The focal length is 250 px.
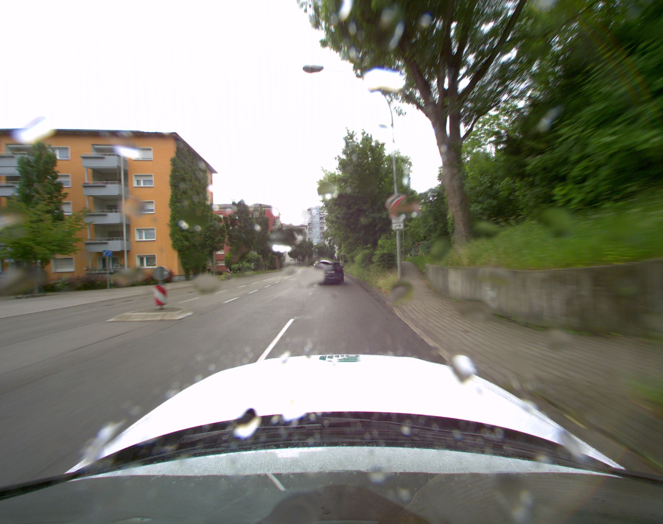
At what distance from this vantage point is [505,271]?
18.4ft

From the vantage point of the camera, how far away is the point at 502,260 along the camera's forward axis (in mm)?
5931

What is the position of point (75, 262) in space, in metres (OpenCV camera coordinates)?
(-26.26, 0.24, 24.97)

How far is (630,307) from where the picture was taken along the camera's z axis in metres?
3.94

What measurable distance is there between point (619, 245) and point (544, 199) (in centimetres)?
496

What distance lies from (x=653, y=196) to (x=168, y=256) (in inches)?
1248

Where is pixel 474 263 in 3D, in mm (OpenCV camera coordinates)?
(4035, 81, 7228)

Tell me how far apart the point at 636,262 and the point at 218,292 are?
47.5 ft

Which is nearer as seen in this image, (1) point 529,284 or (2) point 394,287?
(1) point 529,284

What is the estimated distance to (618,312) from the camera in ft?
13.2

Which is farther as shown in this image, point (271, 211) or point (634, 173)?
point (271, 211)

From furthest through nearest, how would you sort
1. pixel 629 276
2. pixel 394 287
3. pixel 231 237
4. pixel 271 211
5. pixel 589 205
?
1. pixel 271 211
2. pixel 231 237
3. pixel 394 287
4. pixel 589 205
5. pixel 629 276

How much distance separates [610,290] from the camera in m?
4.07

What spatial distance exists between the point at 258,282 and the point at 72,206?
22250 millimetres

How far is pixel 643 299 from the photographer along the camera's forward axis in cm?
382

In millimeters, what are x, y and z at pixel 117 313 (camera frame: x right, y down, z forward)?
(-6729, 1603, 7635)

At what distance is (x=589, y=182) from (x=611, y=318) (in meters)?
3.99

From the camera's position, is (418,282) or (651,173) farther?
(418,282)

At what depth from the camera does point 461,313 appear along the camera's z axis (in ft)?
20.8

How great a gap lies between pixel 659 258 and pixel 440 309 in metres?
3.95

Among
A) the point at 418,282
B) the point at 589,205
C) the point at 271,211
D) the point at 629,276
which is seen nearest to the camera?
the point at 629,276

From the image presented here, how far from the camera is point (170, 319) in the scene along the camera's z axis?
716cm

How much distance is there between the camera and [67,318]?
7.63 m
